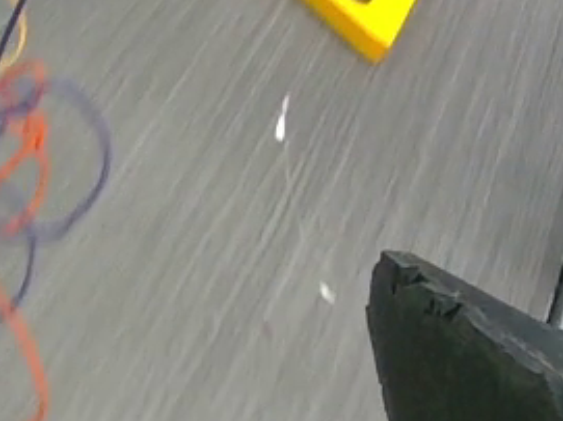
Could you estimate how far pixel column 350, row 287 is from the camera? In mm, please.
409
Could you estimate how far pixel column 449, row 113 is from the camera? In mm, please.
481
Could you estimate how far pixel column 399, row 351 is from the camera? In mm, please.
139
